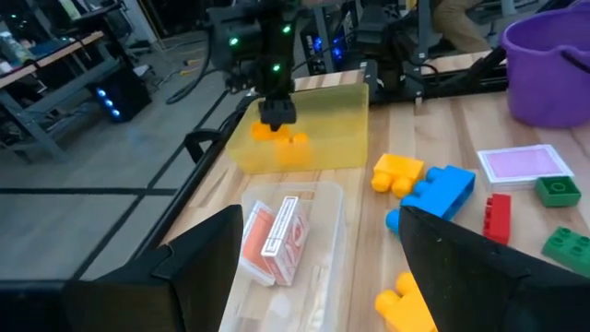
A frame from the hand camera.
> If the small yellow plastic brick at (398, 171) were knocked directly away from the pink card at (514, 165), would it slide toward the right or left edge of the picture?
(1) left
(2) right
1
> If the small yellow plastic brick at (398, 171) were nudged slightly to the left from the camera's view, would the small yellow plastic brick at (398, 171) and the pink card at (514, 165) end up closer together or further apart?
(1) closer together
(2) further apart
2
